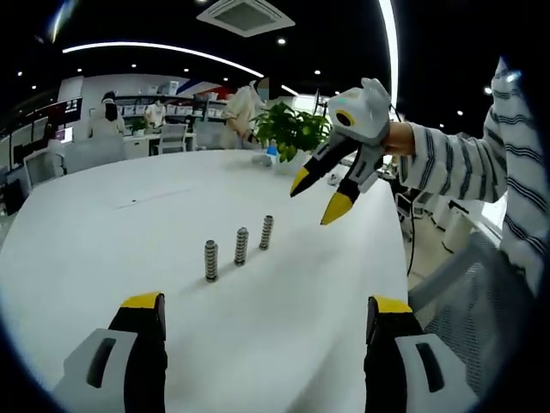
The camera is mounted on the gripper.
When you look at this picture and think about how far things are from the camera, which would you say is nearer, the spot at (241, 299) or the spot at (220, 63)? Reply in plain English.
It's the spot at (241, 299).
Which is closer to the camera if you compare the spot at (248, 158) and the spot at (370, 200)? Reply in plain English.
The spot at (370, 200) is nearer the lens.
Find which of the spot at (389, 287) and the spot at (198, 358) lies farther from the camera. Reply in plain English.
The more distant is the spot at (389, 287).
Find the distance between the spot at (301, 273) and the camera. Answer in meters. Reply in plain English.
About 0.260 m.
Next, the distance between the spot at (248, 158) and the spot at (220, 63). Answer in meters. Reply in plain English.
~5.324 m
